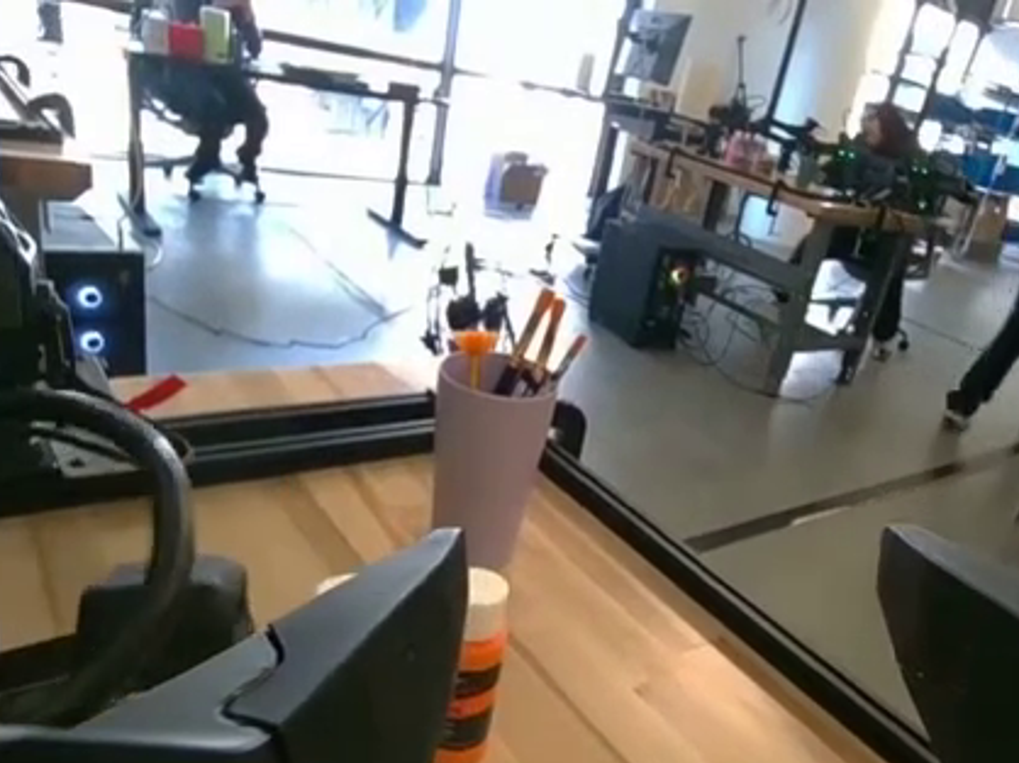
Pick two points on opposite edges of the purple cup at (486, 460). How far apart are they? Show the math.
Actual size: about 6.5 cm
Edges: (436, 458), (538, 463)
Apparent size = sqrt((538 - 436)^2 + (463 - 458)^2) = 102 px
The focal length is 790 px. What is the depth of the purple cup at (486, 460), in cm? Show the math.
Distance = focal length * actual size / apparent size = 790 * 6.5 / 102 = 50.3 cm
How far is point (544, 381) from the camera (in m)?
0.50
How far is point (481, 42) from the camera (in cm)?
448.2
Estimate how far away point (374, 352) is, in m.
2.89
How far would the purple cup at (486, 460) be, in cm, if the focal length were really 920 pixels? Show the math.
Distance = focal length * actual size / apparent size = 920 * 6.5 / 102 = 58.6 cm
